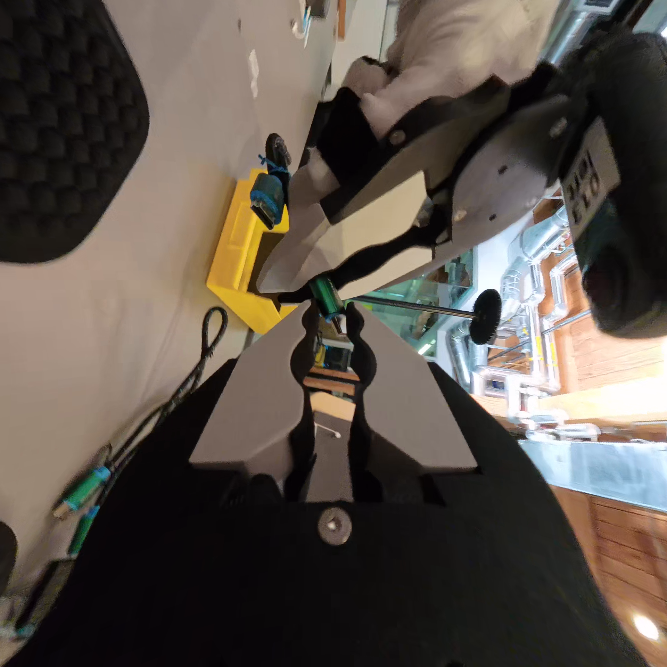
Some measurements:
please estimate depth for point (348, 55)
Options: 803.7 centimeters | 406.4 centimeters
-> 406.4 centimeters
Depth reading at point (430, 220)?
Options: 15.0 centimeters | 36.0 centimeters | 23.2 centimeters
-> 15.0 centimeters
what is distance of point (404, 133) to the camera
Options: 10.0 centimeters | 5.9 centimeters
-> 10.0 centimeters
